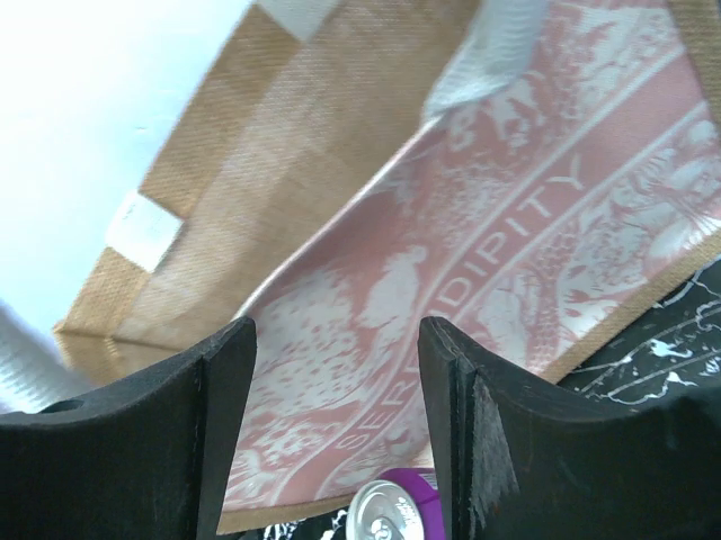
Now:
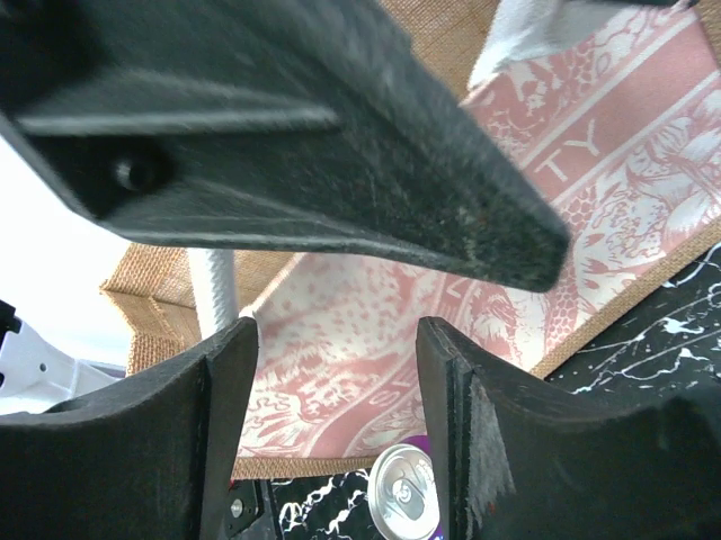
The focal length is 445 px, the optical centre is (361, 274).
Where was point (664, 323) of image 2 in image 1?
[651, 345]
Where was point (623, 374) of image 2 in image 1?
[610, 397]
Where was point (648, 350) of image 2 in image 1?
[635, 373]
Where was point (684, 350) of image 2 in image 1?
[672, 374]
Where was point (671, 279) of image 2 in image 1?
[659, 300]
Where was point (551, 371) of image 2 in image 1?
hidden
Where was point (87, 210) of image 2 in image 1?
moved
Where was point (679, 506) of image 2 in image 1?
on the gripper
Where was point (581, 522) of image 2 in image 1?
on the gripper
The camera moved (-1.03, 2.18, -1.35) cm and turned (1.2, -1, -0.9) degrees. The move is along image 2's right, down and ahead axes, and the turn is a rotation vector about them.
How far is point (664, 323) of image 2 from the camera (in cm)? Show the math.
Match in image 1: (651, 345)
Lens distortion: small
Corrected for the turn = (651, 345) rotated by (-1.2, 1, 0.9) degrees = (662, 360)
Parallax in y = 360 - 323 = 37 px
Pixels from centre = 360 - 274 = 86 px
Depth = (focal length * move down - pixels from centre * move ahead) / parallax = (445 * 2.18 - 86 * (-1.35)) / 37 = (970.1 - (-116.1)) / 37 = 1086.2 / 37 = 29.4 cm
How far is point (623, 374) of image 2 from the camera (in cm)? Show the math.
Match in image 1: (610, 397)
Lens distortion: small
Corrected for the turn = (610, 397) rotated by (-1.2, 1, 0.9) degrees = (620, 412)
Parallax in y = 412 - 374 = 38 px
Pixels from centre = 412 - 274 = 138 px
Depth = (focal length * move down - pixels from centre * move ahead) / parallax = (445 * 2.18 - 138 * (-1.35)) / 38 = (970.1 - (-186.3)) / 38 = 1156.4 / 38 = 30.4 cm
